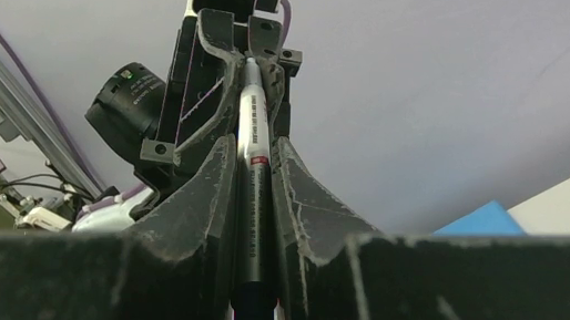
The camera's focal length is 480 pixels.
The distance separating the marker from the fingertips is 59 mm.
